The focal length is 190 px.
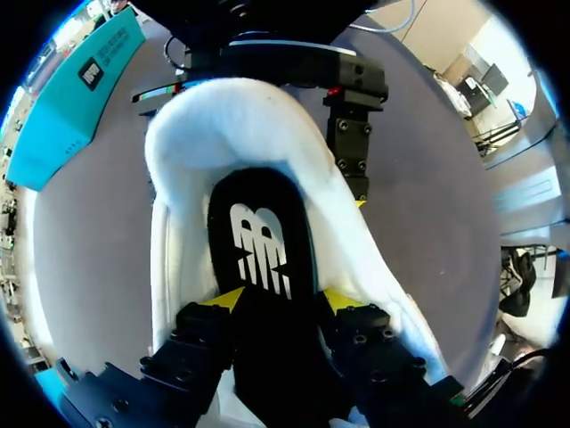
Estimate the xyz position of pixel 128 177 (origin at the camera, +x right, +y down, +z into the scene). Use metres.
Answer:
(-0.163, -0.043, 0.145)

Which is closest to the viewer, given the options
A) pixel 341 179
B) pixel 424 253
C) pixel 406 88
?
pixel 341 179

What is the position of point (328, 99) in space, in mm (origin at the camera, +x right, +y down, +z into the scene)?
(22, -58, 77)

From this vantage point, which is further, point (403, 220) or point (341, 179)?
point (403, 220)

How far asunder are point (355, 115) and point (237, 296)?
110mm

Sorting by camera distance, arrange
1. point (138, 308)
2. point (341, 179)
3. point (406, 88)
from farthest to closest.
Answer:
point (406, 88)
point (138, 308)
point (341, 179)

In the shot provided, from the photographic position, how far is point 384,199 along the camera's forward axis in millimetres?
155

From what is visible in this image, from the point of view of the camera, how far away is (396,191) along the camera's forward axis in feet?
0.517

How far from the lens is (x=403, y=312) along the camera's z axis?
6.3cm

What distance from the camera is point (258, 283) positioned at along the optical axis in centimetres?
9.9

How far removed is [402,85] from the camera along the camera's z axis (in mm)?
192

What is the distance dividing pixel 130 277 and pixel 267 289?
14.3 cm

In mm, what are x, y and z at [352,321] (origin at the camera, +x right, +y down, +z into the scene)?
(29, 44, 67)

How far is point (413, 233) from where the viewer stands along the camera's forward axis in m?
0.151

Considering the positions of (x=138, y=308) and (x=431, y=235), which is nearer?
(x=138, y=308)

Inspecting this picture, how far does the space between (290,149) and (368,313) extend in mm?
74

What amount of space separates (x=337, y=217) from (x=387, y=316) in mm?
52

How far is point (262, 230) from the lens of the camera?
0.099 meters

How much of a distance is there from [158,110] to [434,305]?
279mm

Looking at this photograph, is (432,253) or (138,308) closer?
(138,308)

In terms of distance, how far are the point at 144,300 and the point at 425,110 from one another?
1.380 ft

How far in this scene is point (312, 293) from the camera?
3.77 inches

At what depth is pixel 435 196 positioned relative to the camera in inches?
6.31
